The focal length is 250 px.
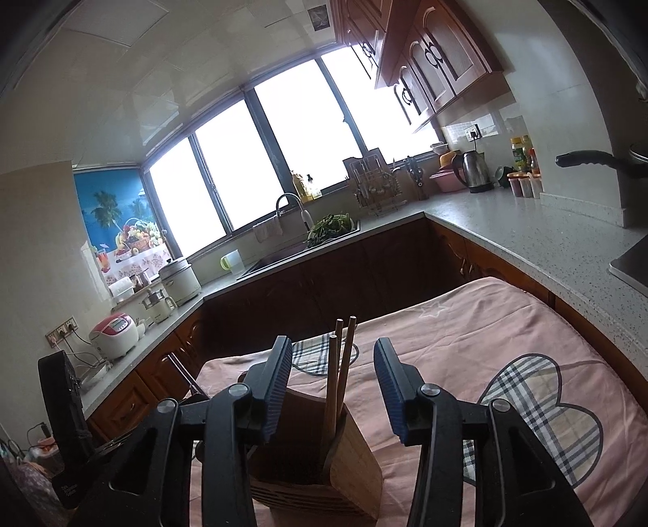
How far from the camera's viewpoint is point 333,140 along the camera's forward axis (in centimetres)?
178.0

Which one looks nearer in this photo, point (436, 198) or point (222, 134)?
point (436, 198)

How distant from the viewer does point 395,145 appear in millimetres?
1722

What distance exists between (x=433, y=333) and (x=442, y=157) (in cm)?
144.5

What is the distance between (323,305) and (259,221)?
1.034m

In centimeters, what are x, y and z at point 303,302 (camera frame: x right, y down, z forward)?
(-14.5, 14.0, 142.0)

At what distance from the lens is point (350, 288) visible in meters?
1.360

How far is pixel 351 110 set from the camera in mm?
1678

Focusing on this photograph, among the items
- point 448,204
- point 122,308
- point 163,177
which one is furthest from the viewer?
point 163,177

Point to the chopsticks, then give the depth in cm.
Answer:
[340,373], 16.2 cm

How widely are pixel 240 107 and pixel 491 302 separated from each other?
91.00 inches

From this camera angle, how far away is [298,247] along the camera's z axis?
5.491 feet

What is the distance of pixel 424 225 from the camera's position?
118.3 centimetres

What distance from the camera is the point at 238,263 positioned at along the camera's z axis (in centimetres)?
177.9

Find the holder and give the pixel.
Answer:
[320,465]

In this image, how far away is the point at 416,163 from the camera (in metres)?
1.422

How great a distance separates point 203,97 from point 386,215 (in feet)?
5.954

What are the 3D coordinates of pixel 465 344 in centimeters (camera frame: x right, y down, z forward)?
(21.9, 10.8, 35.1)

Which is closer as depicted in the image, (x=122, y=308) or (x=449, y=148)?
(x=122, y=308)
